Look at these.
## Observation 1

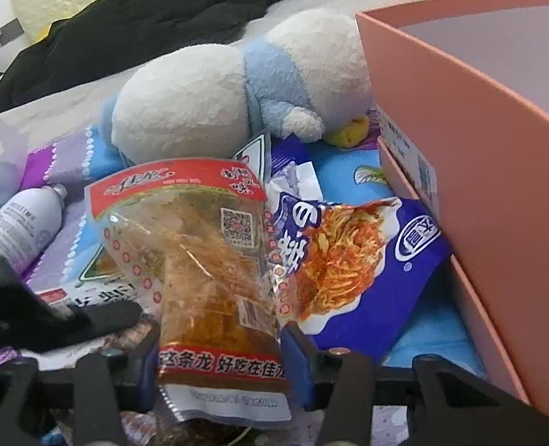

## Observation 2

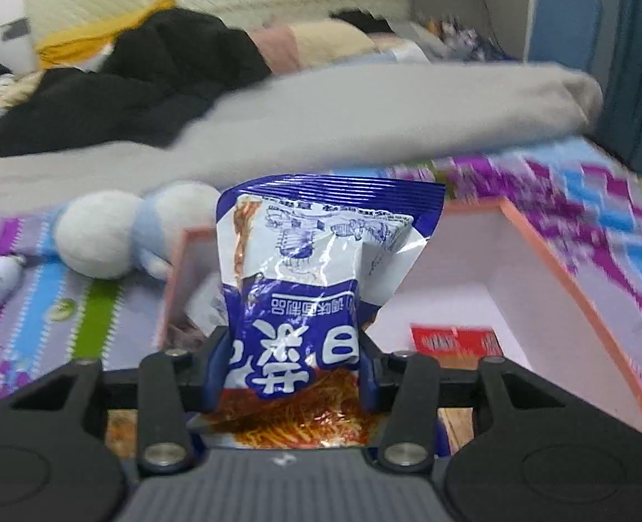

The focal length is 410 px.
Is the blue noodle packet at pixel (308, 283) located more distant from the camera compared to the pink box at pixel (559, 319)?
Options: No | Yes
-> No
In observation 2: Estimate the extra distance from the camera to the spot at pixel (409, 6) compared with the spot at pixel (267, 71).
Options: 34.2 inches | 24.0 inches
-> 34.2 inches
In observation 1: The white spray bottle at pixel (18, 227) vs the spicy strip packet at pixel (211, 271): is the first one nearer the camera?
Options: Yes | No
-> No
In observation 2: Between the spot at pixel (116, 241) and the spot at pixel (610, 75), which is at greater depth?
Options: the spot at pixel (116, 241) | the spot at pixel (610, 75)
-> the spot at pixel (610, 75)
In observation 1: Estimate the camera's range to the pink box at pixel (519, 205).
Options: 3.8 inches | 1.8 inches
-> 3.8 inches
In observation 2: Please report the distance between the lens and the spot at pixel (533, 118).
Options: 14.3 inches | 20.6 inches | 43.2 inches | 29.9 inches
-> 29.9 inches
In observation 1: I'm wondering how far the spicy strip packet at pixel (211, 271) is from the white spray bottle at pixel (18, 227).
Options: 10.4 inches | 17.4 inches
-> 10.4 inches
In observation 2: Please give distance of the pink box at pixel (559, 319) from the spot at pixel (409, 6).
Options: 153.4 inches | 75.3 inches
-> 75.3 inches
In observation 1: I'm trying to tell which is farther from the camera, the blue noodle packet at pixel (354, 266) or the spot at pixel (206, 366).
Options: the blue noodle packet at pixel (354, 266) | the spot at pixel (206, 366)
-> the blue noodle packet at pixel (354, 266)
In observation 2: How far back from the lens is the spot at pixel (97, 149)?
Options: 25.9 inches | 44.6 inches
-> 25.9 inches
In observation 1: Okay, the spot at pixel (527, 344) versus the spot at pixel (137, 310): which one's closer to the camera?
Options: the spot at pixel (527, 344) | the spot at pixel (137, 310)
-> the spot at pixel (527, 344)
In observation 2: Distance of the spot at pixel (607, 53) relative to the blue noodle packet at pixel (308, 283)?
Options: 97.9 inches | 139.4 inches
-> 97.9 inches
